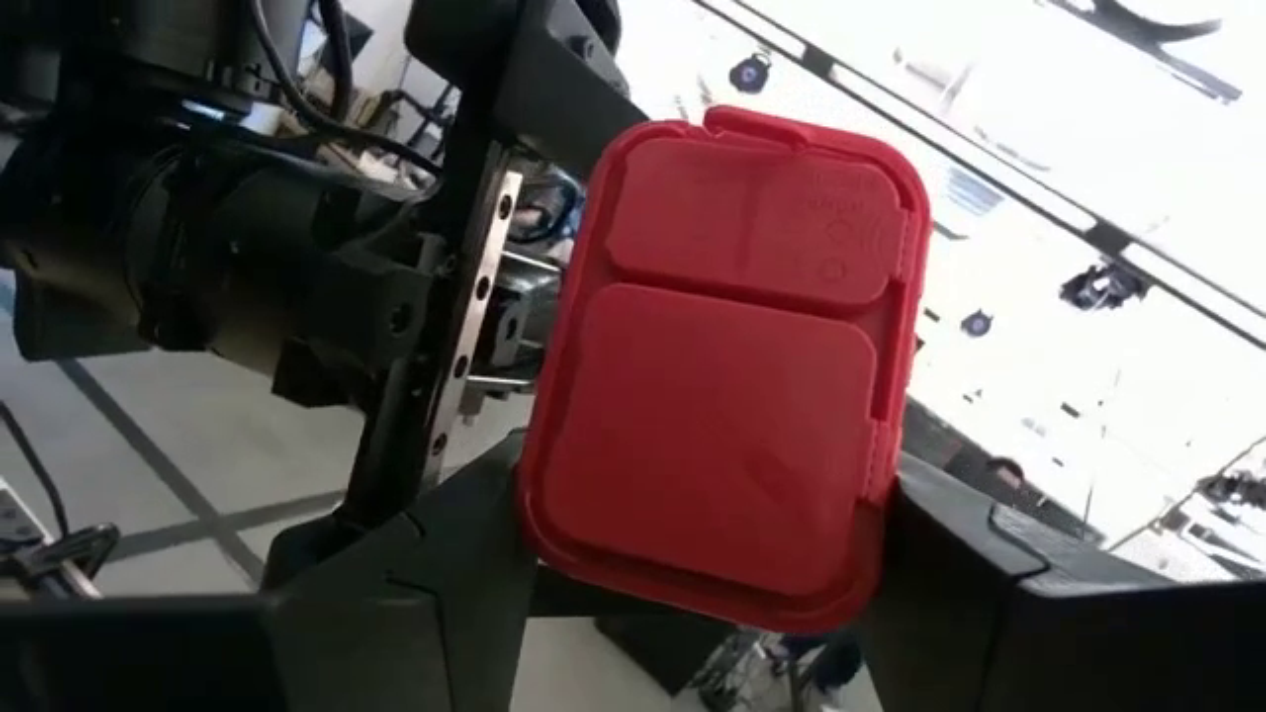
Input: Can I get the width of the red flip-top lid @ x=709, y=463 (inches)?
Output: Approximately 1.8 inches.
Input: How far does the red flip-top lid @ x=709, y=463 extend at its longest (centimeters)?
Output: Around 6.4 centimeters long.
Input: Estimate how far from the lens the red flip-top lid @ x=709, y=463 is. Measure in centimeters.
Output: The depth is 8.1 centimeters.
